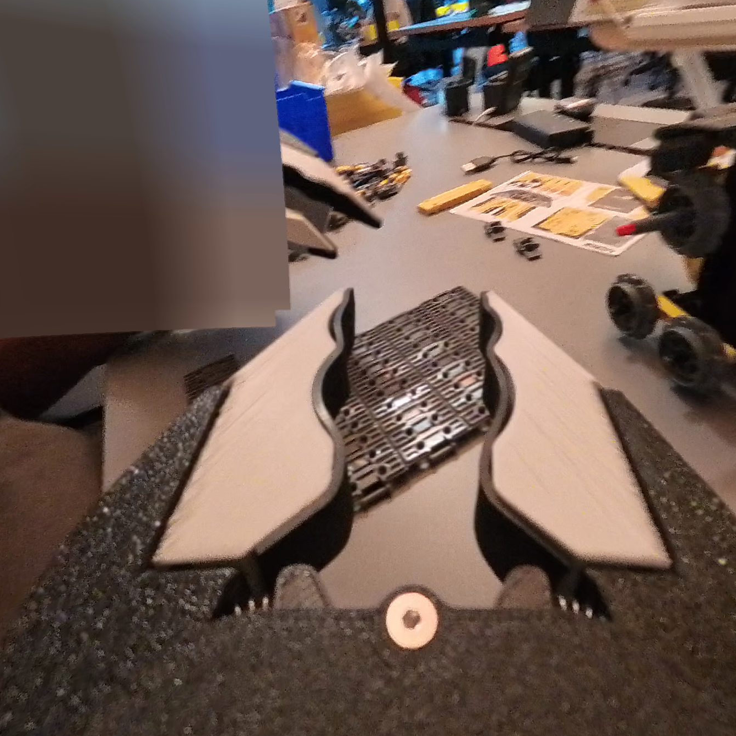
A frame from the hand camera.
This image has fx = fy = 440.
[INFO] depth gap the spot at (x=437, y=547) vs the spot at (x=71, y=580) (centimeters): 13
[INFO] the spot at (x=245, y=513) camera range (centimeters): 7
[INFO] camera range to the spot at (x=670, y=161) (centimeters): 19
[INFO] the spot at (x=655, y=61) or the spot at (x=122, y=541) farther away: spot at (x=655, y=61)
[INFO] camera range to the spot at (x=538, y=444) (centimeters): 8
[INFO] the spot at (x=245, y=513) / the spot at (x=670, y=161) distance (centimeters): 23
